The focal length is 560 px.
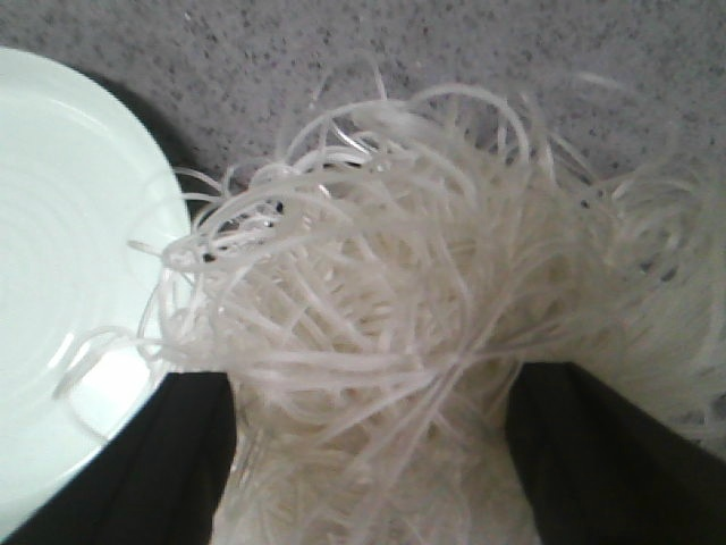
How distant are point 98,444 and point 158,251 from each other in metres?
0.070

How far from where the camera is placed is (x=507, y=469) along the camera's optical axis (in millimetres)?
113

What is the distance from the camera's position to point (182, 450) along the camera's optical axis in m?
0.081

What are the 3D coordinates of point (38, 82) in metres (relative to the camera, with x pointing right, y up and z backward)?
(-0.119, 0.065, -0.208)

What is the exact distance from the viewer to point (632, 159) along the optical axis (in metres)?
0.215

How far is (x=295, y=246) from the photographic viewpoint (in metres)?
0.133

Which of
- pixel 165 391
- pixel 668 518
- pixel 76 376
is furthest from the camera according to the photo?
pixel 76 376

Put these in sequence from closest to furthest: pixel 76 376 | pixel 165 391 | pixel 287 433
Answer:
1. pixel 165 391
2. pixel 287 433
3. pixel 76 376

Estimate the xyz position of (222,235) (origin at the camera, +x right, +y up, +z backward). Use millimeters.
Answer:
(-49, 9, -201)

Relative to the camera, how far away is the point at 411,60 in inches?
8.61

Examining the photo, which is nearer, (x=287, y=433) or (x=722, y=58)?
(x=287, y=433)

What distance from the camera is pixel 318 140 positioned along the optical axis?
0.207m

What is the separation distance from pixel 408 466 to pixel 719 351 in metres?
0.120

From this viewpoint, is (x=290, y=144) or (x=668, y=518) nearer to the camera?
(x=668, y=518)

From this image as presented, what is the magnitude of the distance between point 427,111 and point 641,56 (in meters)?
0.088

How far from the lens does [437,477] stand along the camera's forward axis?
0.113 m

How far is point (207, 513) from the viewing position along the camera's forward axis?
8.6 centimetres

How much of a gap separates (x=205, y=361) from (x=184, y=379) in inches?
1.26

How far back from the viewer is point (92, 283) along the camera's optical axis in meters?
0.207

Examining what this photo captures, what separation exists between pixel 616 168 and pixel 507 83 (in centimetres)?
5.3

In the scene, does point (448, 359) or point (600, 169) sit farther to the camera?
point (600, 169)

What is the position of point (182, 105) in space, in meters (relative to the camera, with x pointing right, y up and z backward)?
(-0.068, 0.059, -0.214)
